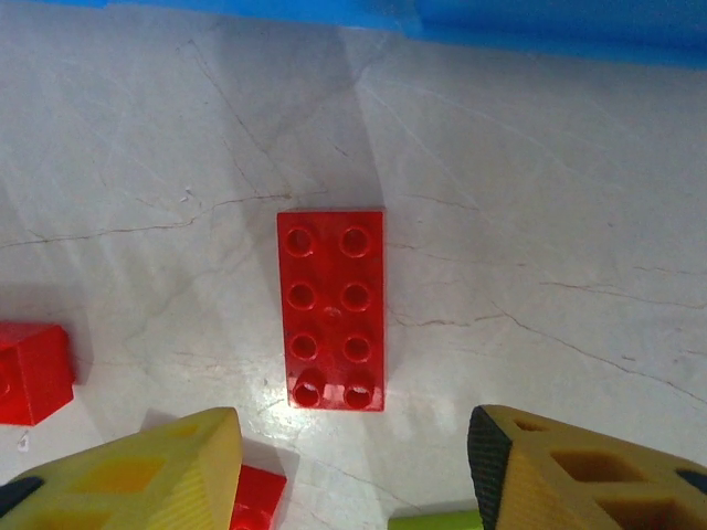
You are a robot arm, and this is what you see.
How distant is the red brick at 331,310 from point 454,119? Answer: ~70 mm
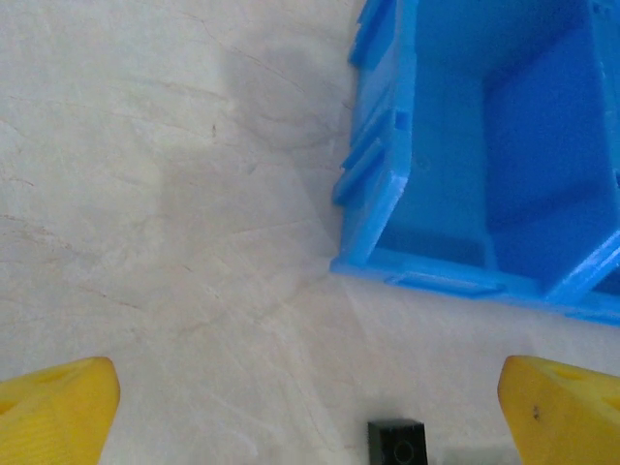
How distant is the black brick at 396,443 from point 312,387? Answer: ~63 mm
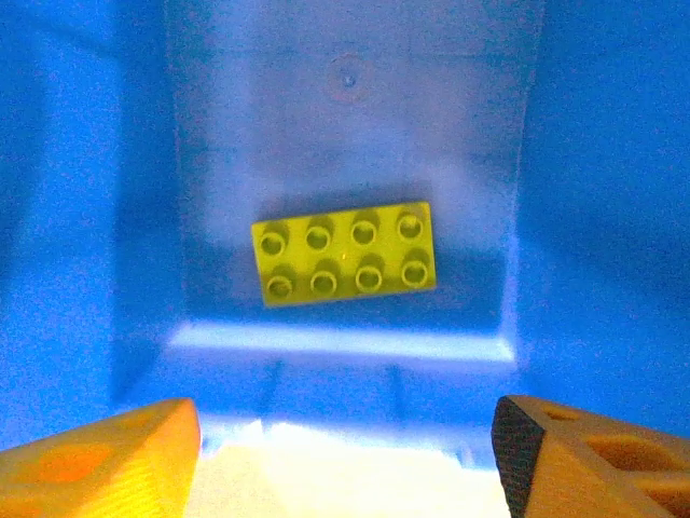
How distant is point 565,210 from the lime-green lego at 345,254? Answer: ~73 mm
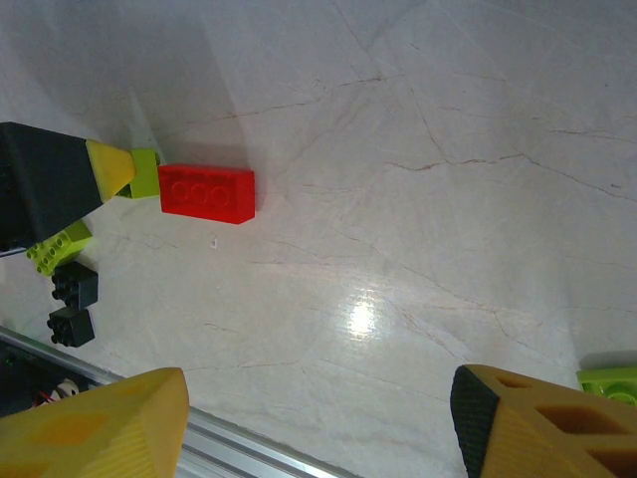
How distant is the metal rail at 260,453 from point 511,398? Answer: ~314 mm
